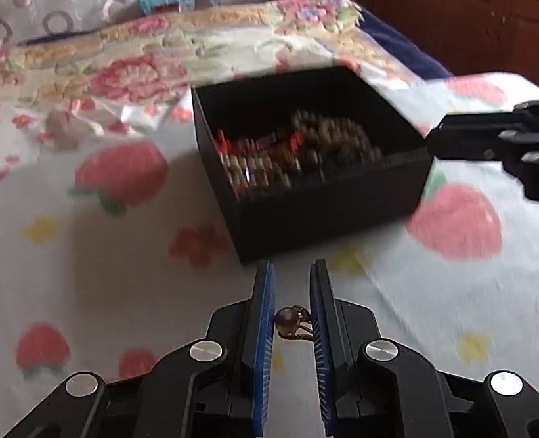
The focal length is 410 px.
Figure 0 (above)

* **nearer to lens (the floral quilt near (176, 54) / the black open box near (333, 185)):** the black open box
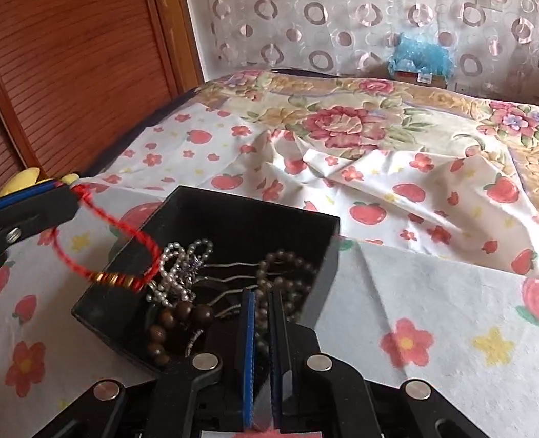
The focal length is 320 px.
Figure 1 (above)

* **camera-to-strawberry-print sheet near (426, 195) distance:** 67.2cm
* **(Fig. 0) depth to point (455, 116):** 20.2cm
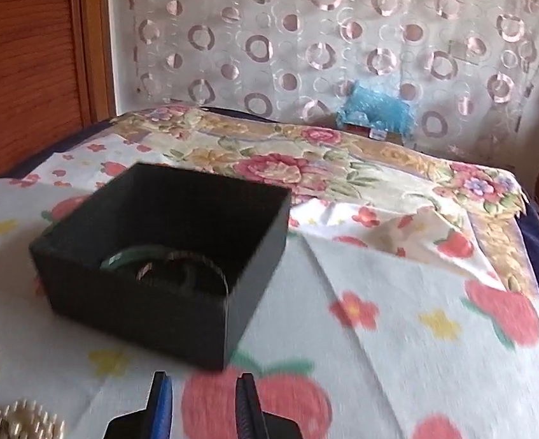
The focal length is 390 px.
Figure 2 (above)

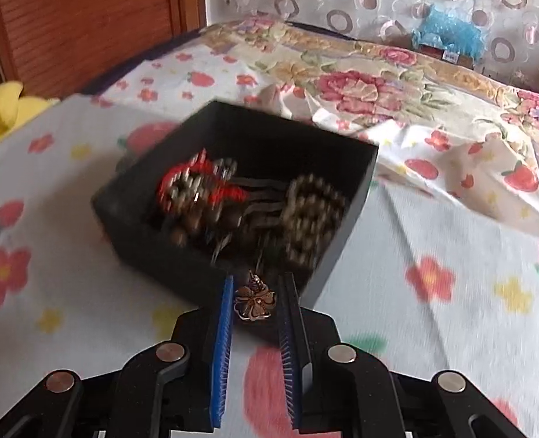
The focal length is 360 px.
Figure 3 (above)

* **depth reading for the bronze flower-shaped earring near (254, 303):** 12.9cm
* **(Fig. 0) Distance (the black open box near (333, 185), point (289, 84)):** 12.5cm
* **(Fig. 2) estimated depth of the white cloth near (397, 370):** 21.8cm
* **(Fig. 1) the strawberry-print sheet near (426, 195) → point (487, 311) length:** 54.7cm
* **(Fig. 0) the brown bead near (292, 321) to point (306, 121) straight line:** 22.8cm
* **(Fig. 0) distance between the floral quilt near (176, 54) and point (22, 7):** 117.3cm
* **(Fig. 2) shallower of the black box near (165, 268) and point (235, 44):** the black box near (165, 268)
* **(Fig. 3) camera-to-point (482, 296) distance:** 20.4cm
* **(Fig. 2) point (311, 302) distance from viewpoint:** 26.3cm
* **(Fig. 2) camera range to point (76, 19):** 109.5cm
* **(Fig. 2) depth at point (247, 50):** 197.7cm
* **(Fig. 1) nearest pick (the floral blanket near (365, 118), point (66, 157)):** point (66, 157)
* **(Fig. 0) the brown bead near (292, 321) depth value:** 12.5cm
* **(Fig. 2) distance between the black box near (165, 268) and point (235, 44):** 199.1cm
